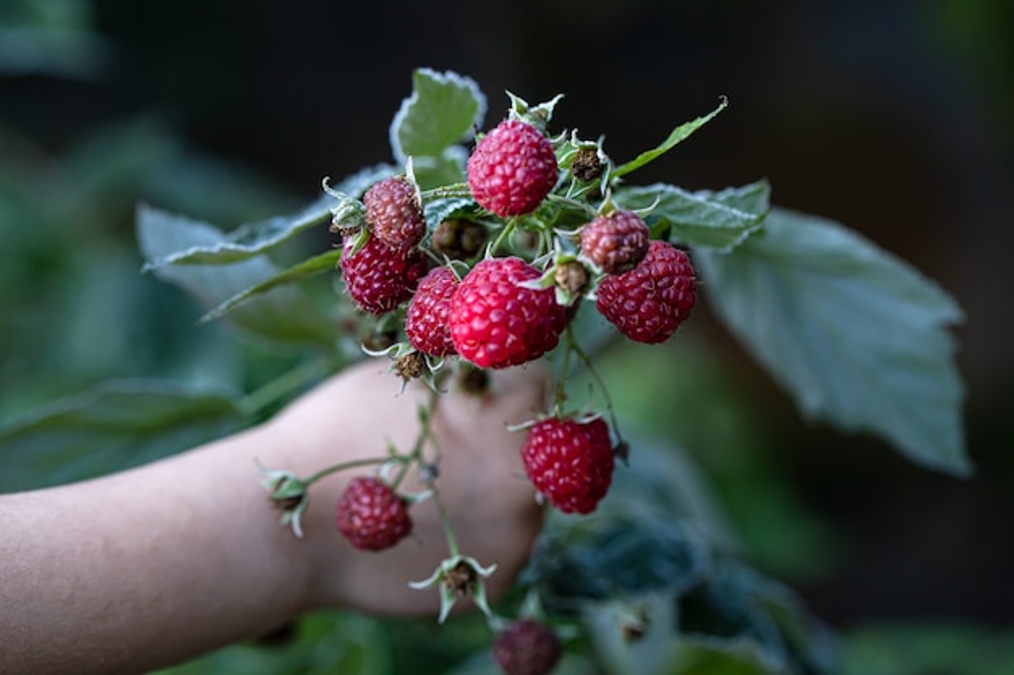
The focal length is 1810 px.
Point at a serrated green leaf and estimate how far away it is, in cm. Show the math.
Pixel: (847, 332)
Endpoints: (744, 245), (967, 458)
Span in the image = √((967 - 744)² + (458 - 245)²) = 308 px
Physical span ≈ 7.1 cm
Depth = focal length × physical span / span in the image = 1810 × 7.1 / 308 = 41.7 cm
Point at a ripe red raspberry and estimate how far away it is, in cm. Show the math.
Pixel: (504, 314)
Endpoints: (451, 305), (564, 326)
Span in the image = √((564 - 451)² + (326 - 305)²) = 115 px
Physical span ≈ 1.9 cm
Depth = focal length × physical span / span in the image = 1810 × 1.9 / 115 = 29.9 cm
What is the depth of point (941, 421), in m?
0.417
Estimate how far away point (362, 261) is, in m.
0.312
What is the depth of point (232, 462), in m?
0.360
